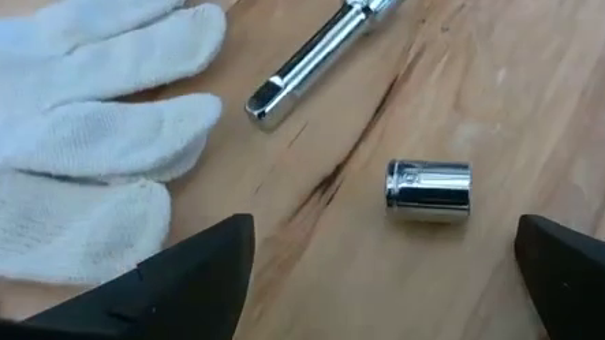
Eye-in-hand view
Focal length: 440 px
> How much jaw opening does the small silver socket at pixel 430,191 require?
2.1 cm
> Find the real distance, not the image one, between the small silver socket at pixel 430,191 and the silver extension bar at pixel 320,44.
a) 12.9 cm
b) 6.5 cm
b
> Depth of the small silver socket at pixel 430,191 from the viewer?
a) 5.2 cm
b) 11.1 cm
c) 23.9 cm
b
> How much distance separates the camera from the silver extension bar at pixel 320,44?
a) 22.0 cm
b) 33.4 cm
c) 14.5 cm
c
